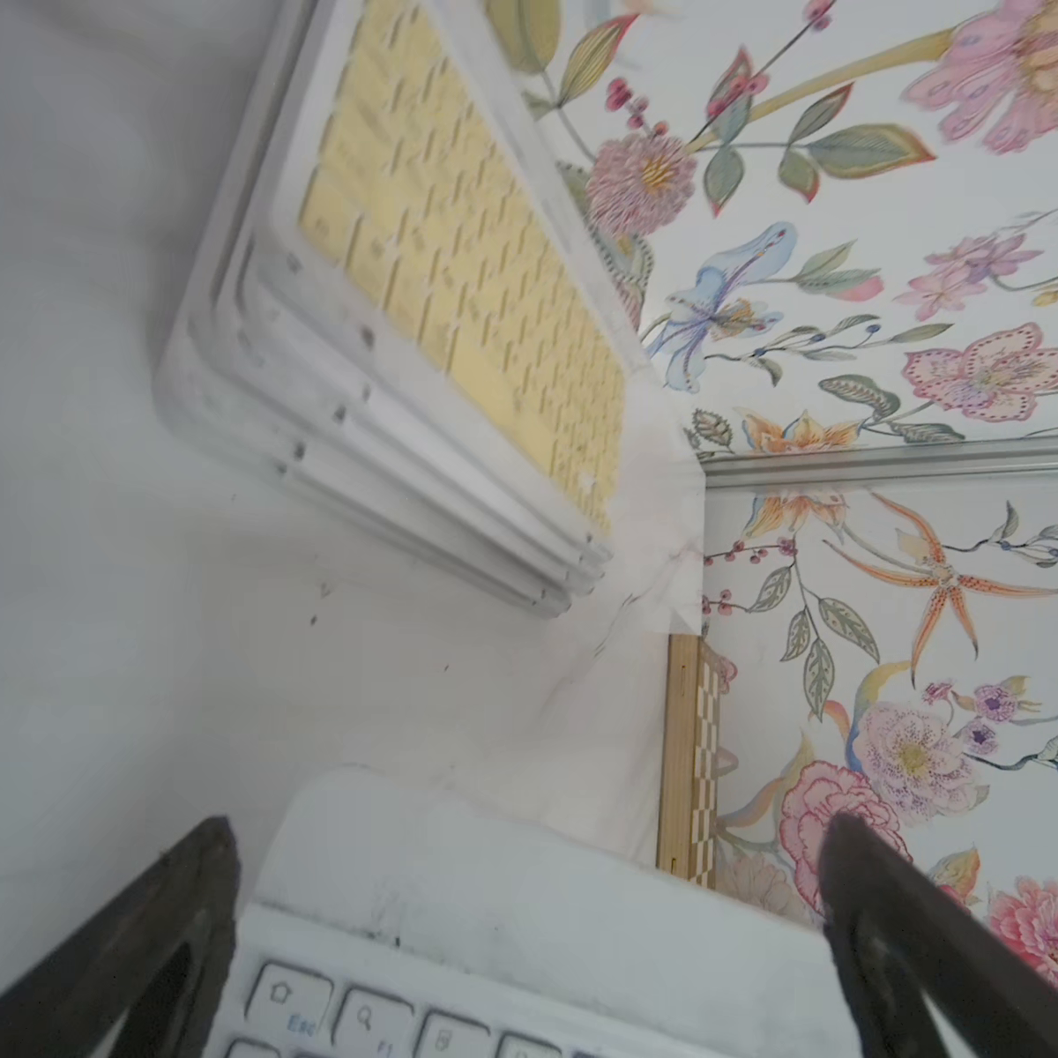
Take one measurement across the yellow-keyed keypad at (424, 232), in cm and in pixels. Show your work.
Physical size ≈ 18.0 cm
Edges: (341, 81), (576, 505)
Size in the image = √((576 - 341)² + (505 - 81)²) = 485 px
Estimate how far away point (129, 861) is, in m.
0.138
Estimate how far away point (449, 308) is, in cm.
19.6
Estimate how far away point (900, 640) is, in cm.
70.3
